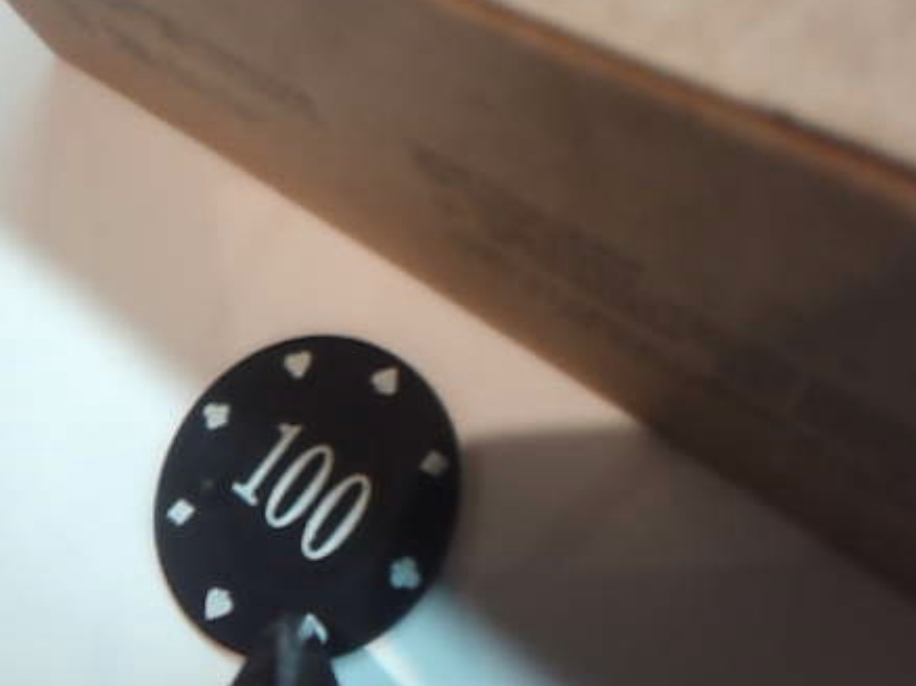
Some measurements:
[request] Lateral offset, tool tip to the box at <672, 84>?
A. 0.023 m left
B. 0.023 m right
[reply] B
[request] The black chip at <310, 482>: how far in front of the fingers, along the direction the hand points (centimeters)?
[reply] 1.9 cm
